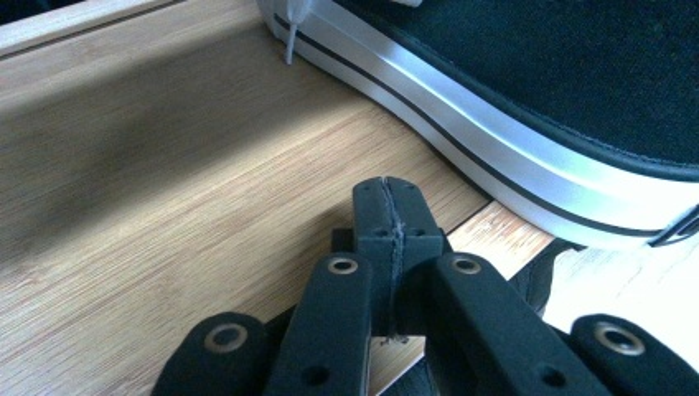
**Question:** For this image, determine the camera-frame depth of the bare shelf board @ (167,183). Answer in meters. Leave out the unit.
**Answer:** 0.123

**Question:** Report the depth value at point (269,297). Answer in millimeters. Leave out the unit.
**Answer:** 101

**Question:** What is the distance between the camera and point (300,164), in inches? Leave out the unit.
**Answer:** 5.0

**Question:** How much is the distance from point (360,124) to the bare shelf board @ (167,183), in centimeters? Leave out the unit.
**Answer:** 7.3

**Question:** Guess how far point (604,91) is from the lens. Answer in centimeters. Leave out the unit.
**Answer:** 8.2

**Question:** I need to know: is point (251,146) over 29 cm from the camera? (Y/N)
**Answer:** N

